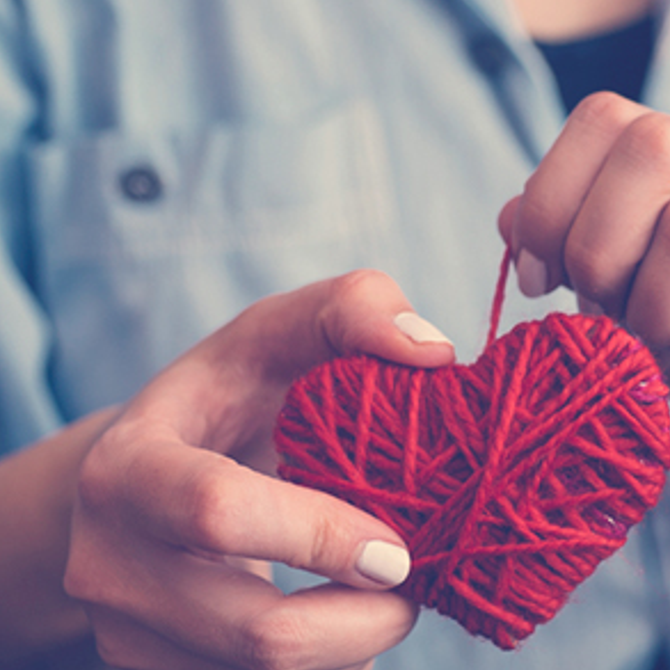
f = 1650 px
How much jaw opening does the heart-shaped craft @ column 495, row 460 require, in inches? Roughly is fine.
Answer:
3 in.
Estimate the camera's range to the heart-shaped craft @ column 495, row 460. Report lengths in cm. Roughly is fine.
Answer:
36 cm.
